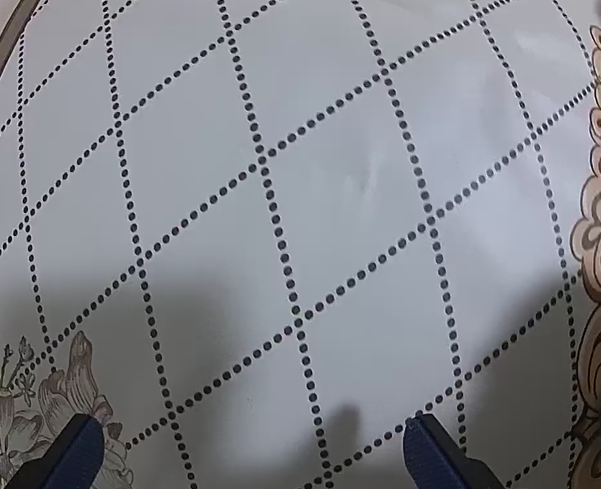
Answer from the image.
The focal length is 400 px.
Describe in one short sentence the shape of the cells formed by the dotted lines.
The dotted lines cross to form four-sided, diamond-like cells.
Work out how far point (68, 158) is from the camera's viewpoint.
Looking through the camera, point (68, 158) is about 15.6 cm away.
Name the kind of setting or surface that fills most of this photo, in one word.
Tablecloth
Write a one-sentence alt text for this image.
A shiny pale surface with a lattice of dark dotted lines, a floral print in one corner and a brown decorative border on the right, with two dark gripper tips at the bottom.
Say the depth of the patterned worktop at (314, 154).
The estimated depth of the patterned worktop at (314, 154) from the camera is 15.0 cm.
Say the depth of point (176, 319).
The camera sees point (176, 319) at a depth of 14.7 cm.
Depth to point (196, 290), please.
The distance from the camera to point (196, 290) is 14.8 cm.
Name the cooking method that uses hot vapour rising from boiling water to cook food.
Steaming
